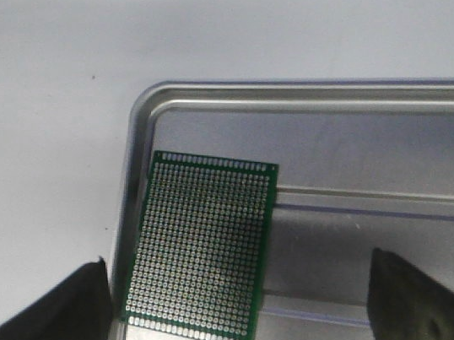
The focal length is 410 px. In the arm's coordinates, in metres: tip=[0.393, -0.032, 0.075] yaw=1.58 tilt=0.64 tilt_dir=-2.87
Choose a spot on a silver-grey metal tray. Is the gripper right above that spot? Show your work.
Silver-grey metal tray: pixel (391, 166)
Spot straight below the gripper: (269, 285)
Offset right in the picture ≈ 0.055 m
Offset up in the picture ≈ 0.048 m
Picture right, in the arm's axes = (cos(yaw), sin(yaw)) = (cos(1.58), sin(1.58)) = (-0.009, 1.000)
Picture up, in the arm's axes = (-sin(yaw), cos(yaw)) = (-1.000, -0.009)
Move = offset right × picture right + offset up × picture up = 0.055 × (-0.009, 1.000) + 0.048 × (-1.000, -0.009) = (-0.048, 0.055) m
Target = tip + move = (0.393, -0.032) + (-0.048, 0.055) = (0.345, 0.023) m
Distance to move = √((-0.048)² + 0.055²) = 0.073 m
Lined up (within 0.02 m)? 0.073 ≥ 0.02, so no
